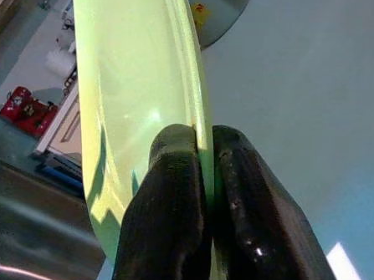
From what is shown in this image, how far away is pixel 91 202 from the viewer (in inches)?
9.02

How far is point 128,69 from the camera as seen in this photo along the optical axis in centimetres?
18.8

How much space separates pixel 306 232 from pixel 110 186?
6.41 inches

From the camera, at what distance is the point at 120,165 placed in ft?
0.671

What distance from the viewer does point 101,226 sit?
0.689ft

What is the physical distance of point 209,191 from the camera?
75 millimetres

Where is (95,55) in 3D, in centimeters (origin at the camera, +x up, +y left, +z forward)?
(5.6, 6.1, 21.6)

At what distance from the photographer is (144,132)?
0.591 feet

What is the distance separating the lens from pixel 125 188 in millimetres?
196

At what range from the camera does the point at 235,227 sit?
64mm

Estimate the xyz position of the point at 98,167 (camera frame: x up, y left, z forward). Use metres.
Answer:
(-0.019, 0.060, 0.229)

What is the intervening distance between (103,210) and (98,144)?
1.78 inches

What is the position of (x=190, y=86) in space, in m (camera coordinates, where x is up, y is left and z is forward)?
(0.013, -0.001, 0.082)

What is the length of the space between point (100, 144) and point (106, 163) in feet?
0.048

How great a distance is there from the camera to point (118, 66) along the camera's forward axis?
0.648 feet
